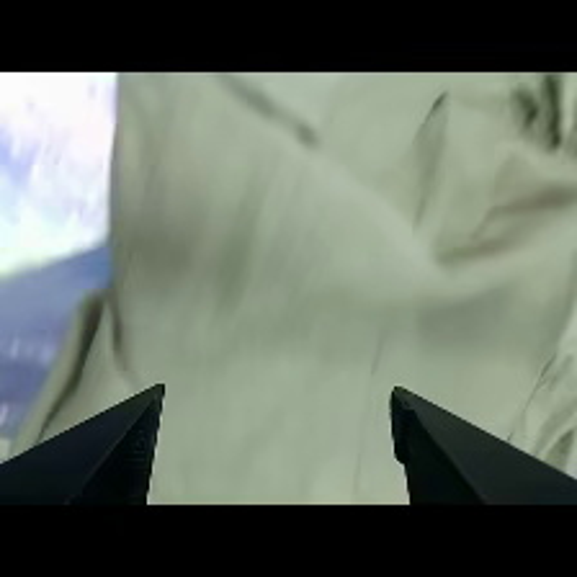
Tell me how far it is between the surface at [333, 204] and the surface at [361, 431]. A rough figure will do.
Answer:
16 centimetres.
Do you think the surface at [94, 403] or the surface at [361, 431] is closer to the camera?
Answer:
The surface at [94, 403].
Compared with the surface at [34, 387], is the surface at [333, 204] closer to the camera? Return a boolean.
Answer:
False
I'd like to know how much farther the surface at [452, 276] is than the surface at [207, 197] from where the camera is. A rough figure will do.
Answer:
10 centimetres.
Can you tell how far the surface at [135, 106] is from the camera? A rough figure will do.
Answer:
31 centimetres.
